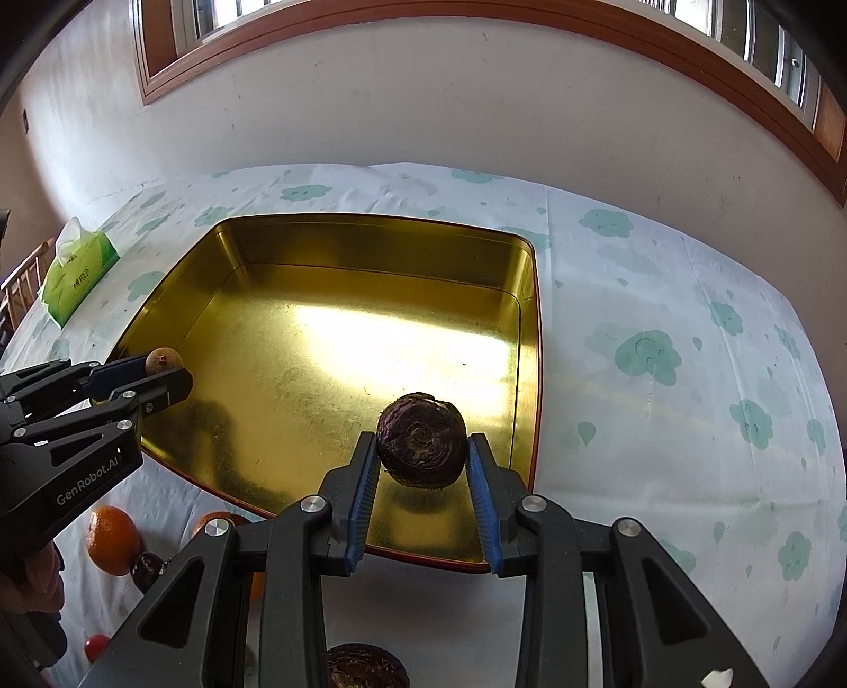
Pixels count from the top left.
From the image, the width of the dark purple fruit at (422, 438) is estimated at 3.1 centimetres.
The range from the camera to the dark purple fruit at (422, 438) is 11.2 centimetres.
